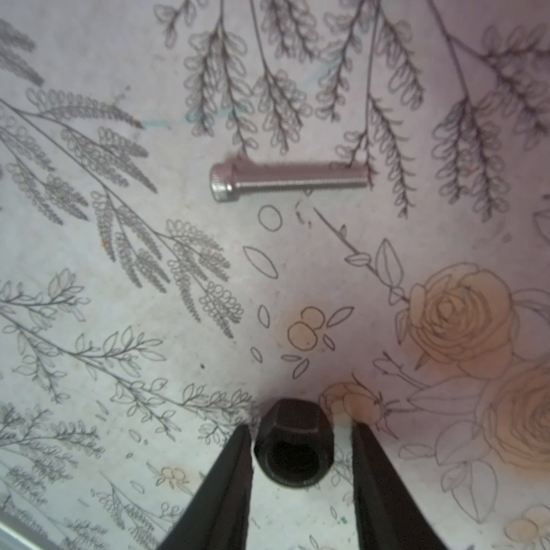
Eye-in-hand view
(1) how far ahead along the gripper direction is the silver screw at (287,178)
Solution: 1.2 centimeters.
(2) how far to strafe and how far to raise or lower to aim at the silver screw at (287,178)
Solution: Left: 0.4 centimeters and up: 7.3 centimeters.
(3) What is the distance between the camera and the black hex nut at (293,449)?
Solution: 8.9 centimeters.
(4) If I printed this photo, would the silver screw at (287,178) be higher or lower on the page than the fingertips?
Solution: Higher.
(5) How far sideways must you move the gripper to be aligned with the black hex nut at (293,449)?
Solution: Left: 0.3 centimeters.
